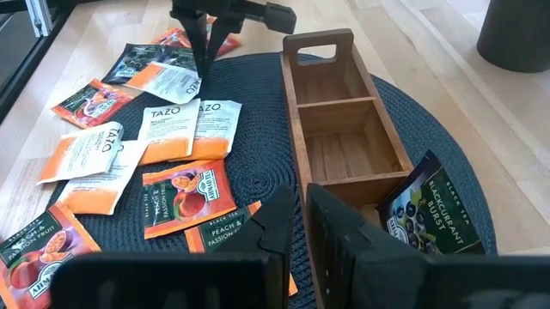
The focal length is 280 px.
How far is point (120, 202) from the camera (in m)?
0.248
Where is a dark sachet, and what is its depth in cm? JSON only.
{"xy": [423, 206], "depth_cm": 16.2}
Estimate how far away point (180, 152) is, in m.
0.270
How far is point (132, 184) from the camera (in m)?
0.259
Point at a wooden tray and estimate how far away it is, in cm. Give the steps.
Position in the image: (345, 112)
Edge pixels: (291, 127), (387, 113)
Apparent size = sqrt((387 - 291)^2 + (127 - 113)^2) = 97 px
Physical size ≈ 7.9 cm
Distance = focal length * physical size / apparent size = 280 * 7.9 / 97 = 22.8 cm
